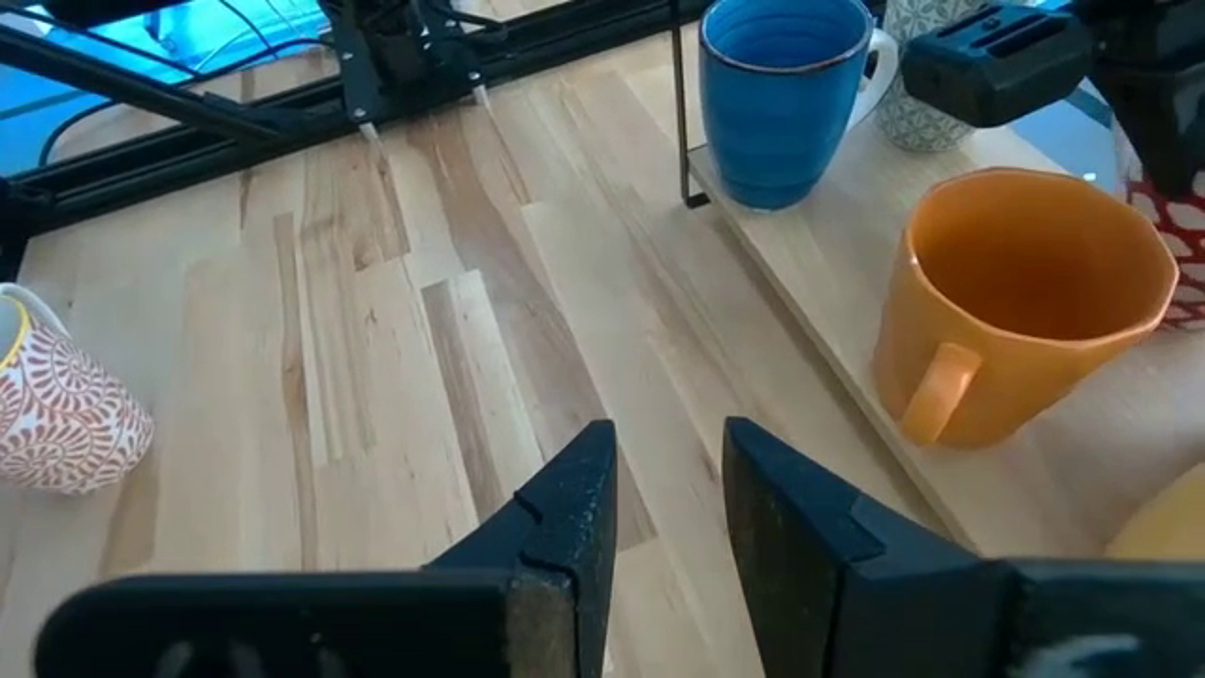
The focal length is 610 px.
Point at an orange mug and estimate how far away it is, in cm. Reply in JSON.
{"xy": [1036, 274], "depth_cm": 26.3}
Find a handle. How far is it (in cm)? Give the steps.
Pixel: (955, 364)
Edges: (914, 441), (963, 348)
Span in the image = √((963 − 914)² + (441 − 348)²) = 105 px
Actual span ≈ 3.7 cm
Distance = focal length × actual span / span in the image = 610 × 3.7 / 105 = 21.5 cm
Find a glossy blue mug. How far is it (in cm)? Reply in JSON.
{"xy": [784, 49], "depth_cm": 35.0}
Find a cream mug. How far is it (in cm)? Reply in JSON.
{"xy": [78, 430], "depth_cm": 33.9}
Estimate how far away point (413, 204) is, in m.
0.495
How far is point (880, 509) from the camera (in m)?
0.072
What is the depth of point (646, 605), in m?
0.300
